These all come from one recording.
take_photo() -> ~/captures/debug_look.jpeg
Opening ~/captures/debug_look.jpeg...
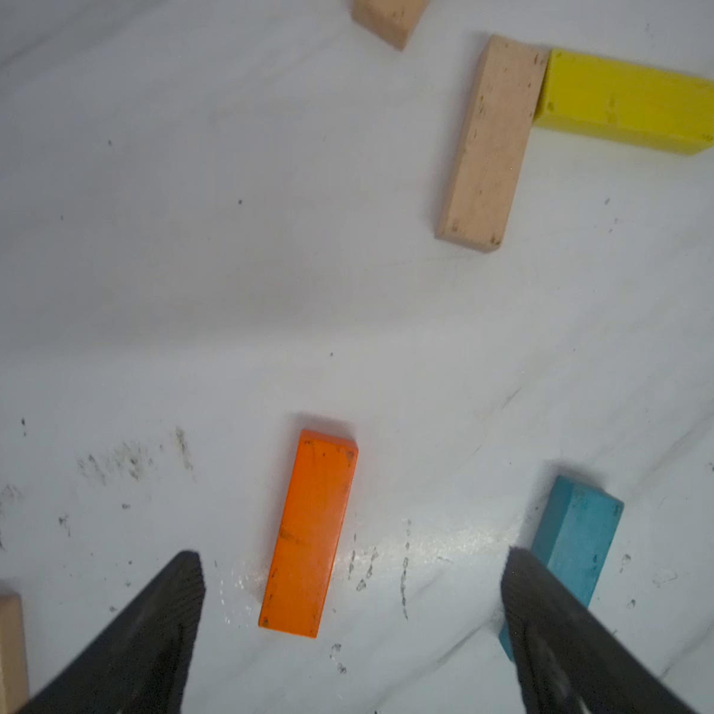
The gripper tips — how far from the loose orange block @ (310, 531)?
10.1 cm
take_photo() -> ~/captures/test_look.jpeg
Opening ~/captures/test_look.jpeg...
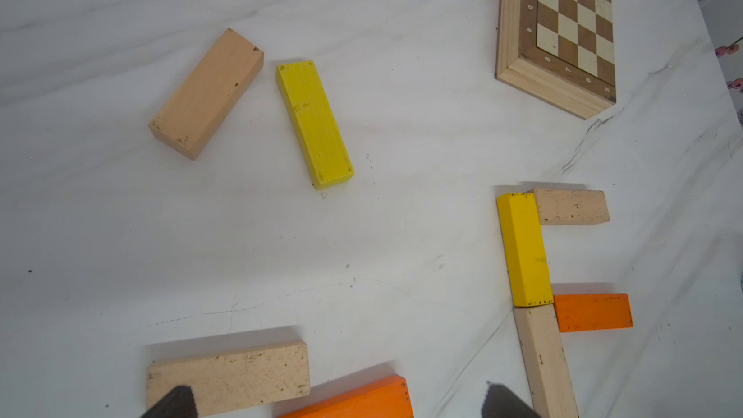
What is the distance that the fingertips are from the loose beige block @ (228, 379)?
10.6 cm
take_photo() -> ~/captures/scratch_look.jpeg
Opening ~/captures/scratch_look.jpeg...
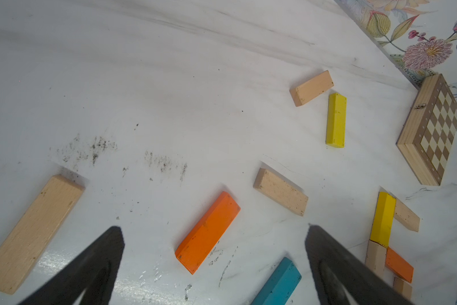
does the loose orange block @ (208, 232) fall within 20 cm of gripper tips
yes
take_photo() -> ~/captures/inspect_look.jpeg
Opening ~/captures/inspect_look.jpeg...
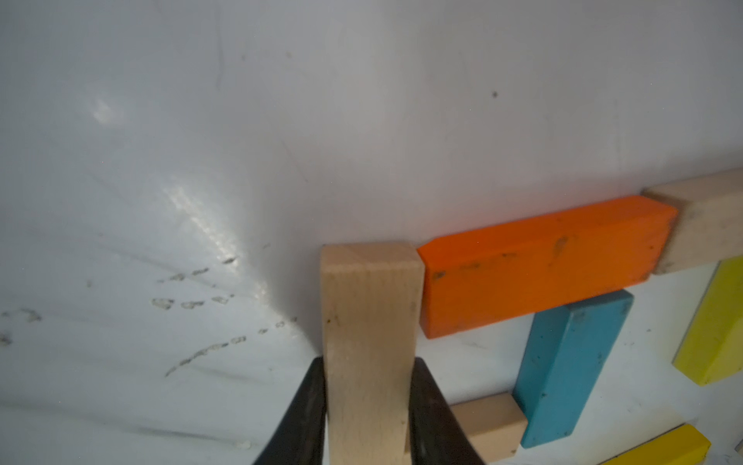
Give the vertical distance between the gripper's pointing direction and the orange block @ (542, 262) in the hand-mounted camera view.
4.2 cm up
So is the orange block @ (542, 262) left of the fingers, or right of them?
right
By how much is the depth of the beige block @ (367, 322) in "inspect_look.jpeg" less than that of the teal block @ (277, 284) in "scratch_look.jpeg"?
18.1 cm
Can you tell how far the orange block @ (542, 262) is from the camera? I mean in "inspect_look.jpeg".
8.1 cm
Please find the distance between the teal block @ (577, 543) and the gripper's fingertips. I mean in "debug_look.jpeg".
15.4 cm
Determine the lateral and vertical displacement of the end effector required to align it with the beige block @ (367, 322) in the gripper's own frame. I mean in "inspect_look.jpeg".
0.0 cm to the left, 3.1 cm up
